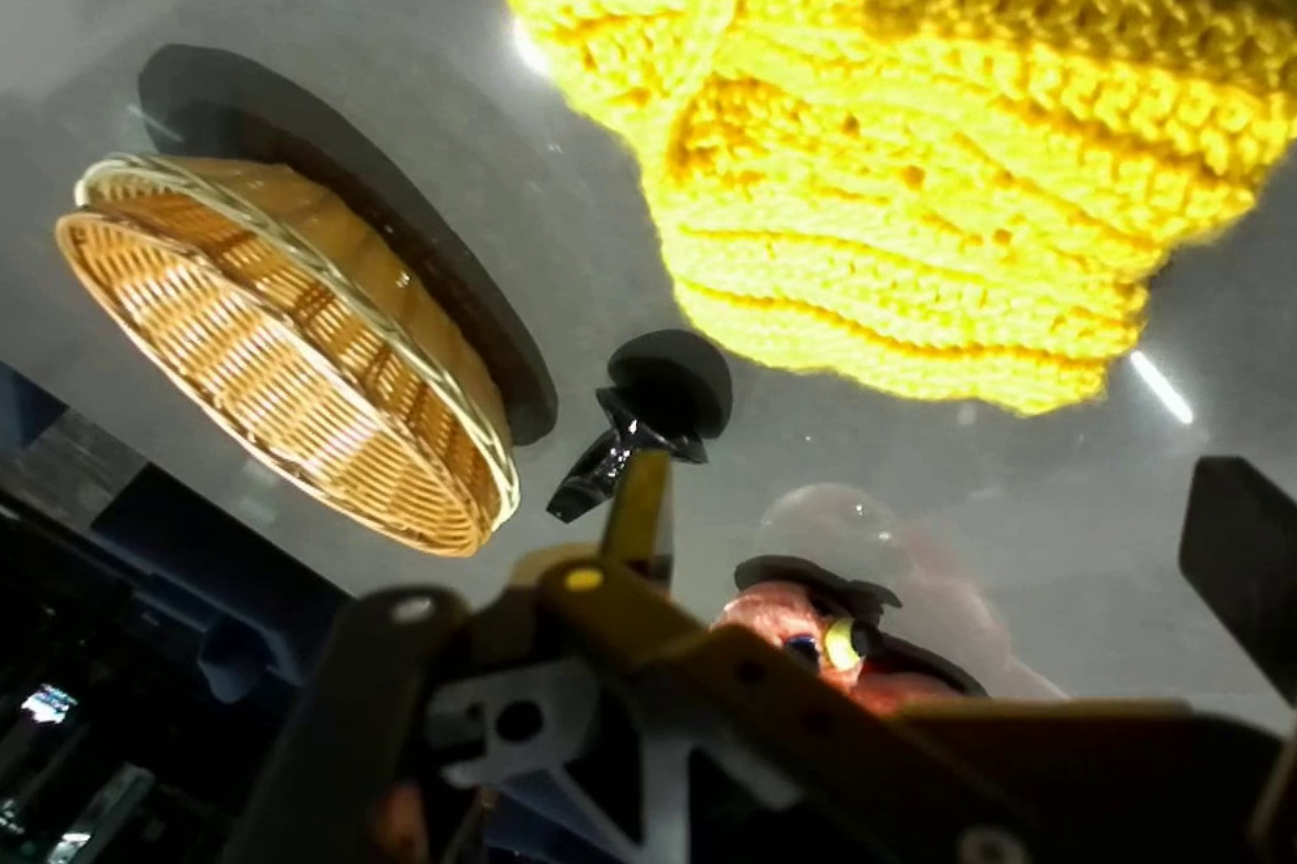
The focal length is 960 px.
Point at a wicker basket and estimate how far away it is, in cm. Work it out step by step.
Location: (250, 283)
Endpoints: (114, 157), (502, 521)
Size in the image = √((502 - 114)² + (521 - 157)²) = 532 px
Real size ≈ 21.1 cm
Distance from the camera = focal length × real size / size in the image = 960 × 21.1 / 532 = 38.1 cm
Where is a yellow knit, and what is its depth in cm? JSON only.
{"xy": [948, 113], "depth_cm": 20.3}
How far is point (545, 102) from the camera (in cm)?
32.4
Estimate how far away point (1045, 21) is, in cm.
17.9
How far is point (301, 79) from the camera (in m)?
0.37
